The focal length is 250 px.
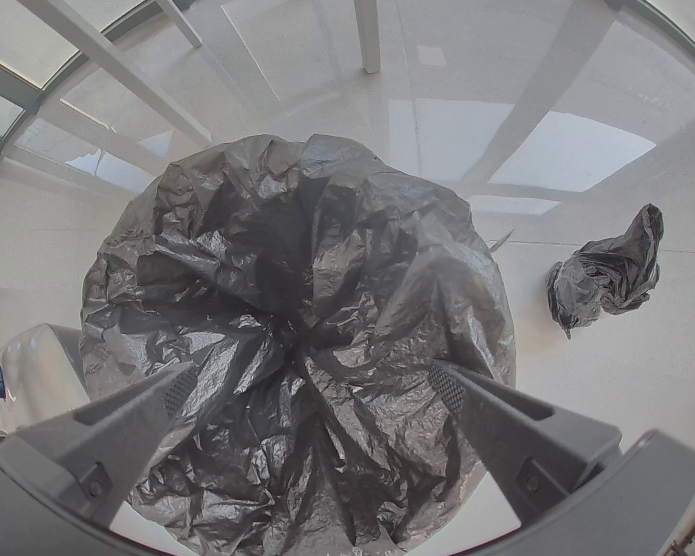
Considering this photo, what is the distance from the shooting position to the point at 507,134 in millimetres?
309

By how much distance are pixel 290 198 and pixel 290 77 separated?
16.80 inches

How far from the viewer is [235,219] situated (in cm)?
10.9

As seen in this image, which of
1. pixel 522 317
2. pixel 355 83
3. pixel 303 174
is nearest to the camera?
pixel 303 174

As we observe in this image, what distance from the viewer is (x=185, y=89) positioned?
38.6cm

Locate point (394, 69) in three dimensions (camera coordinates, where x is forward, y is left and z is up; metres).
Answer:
(0.334, -0.093, 0.349)

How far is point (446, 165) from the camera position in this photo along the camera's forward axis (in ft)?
1.05

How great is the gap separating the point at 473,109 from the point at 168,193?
1.397 ft

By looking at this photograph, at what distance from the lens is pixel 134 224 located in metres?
0.10

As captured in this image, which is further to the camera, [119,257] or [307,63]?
[307,63]

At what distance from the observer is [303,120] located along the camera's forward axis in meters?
0.35

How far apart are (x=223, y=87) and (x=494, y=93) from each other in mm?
515

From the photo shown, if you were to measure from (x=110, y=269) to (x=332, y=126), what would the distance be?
1.165 feet

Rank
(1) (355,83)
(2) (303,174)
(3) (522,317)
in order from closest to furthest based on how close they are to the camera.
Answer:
1. (2) (303,174)
2. (3) (522,317)
3. (1) (355,83)

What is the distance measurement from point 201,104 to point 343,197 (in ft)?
1.71

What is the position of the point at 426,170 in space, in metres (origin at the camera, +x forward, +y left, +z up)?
(0.323, -0.115, 0.146)

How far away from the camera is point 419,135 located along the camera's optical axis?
1.070 ft

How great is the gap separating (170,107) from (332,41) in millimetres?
333

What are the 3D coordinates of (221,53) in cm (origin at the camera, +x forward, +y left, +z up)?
(38.0, 27.8, 51.5)

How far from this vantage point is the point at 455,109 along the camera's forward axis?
1.052ft

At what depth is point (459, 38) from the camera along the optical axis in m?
0.32

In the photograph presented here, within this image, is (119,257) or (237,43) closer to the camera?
(119,257)

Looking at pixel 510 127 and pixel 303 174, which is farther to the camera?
pixel 510 127
